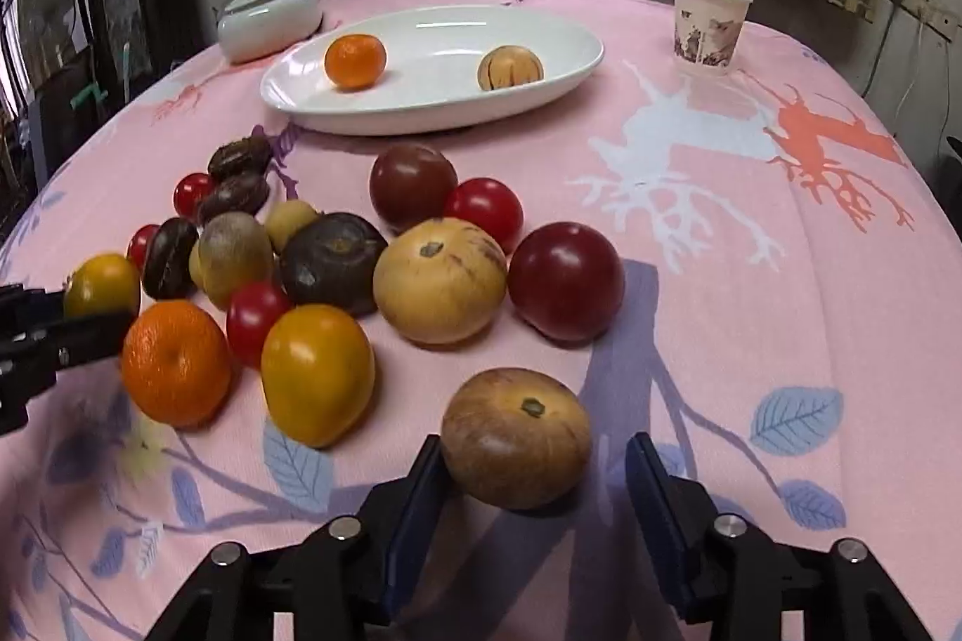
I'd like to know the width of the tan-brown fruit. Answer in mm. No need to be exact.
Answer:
~38 mm.
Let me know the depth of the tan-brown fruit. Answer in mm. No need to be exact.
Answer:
~100 mm.
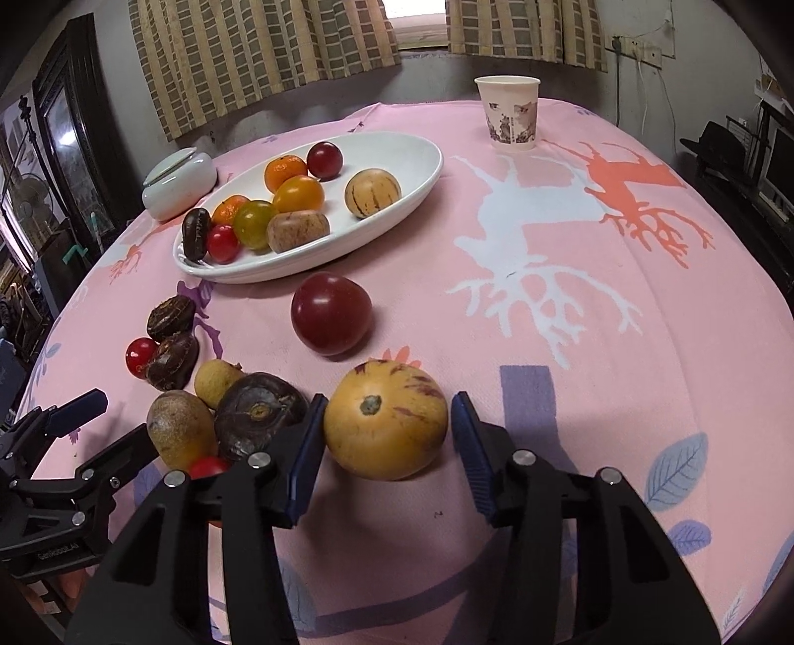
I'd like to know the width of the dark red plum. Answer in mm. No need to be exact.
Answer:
~40 mm.
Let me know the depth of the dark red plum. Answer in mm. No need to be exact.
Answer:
~134 mm.
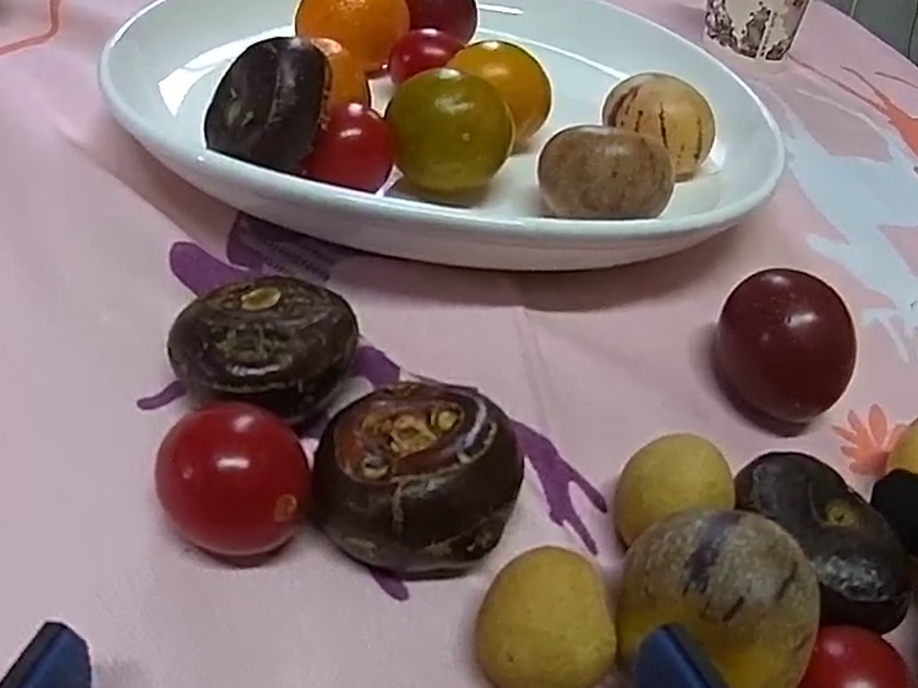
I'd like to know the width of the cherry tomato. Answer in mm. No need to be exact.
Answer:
~29 mm.
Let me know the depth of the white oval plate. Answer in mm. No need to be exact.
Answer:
~273 mm.
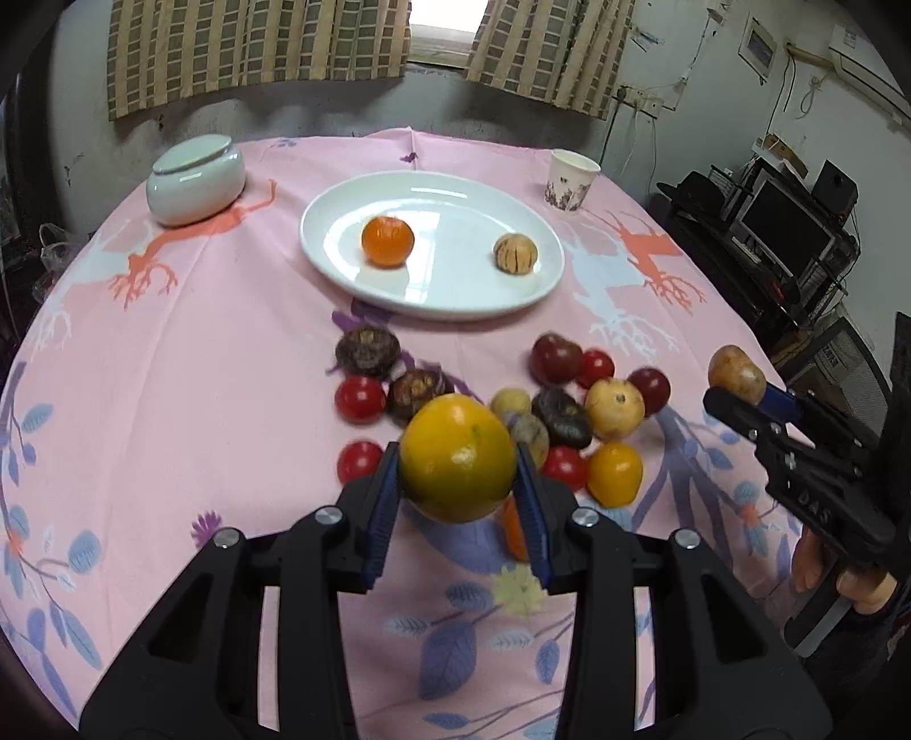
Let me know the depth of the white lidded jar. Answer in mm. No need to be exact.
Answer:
~271 mm.
